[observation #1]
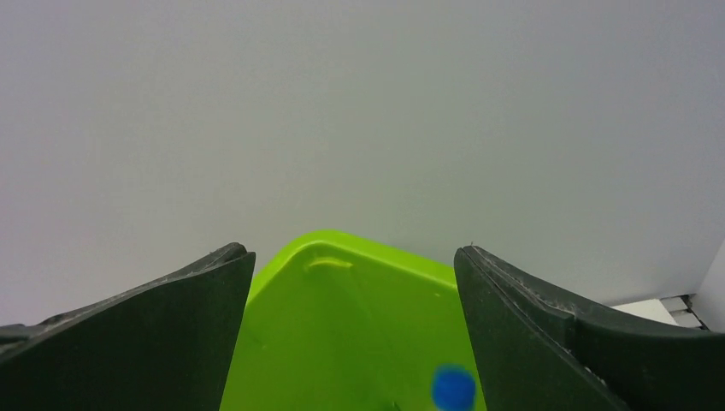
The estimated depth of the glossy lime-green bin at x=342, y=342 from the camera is 41.6 centimeters.
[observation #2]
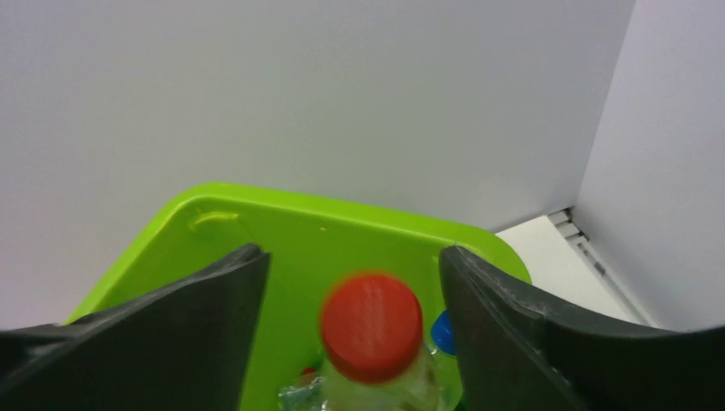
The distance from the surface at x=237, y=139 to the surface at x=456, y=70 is 25.2 centimeters.
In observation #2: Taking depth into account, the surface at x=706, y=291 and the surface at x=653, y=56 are 28.8 centimeters apart.
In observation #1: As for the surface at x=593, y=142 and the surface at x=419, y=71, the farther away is the surface at x=593, y=142.
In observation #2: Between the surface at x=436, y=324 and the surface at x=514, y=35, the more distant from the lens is the surface at x=514, y=35.
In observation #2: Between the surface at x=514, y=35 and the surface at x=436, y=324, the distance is 31.3 centimeters.
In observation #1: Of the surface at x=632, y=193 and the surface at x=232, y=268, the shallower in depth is the surface at x=232, y=268.
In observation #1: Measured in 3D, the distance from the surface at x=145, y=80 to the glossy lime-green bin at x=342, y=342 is 33.3 centimeters.
